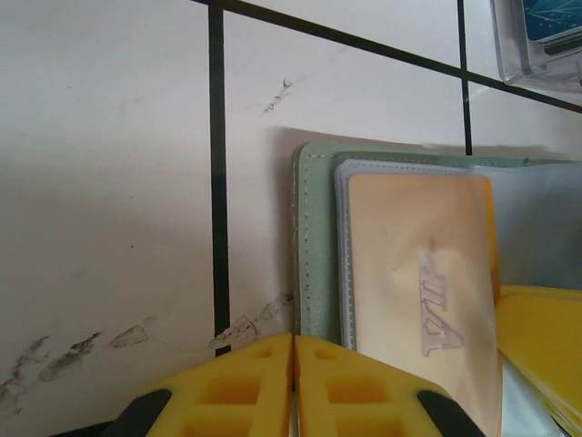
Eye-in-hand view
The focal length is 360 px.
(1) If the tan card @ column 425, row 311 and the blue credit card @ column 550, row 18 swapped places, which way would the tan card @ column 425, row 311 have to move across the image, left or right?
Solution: Right.
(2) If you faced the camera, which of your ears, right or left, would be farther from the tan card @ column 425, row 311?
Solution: Right.
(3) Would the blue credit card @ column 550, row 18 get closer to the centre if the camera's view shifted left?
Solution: No.
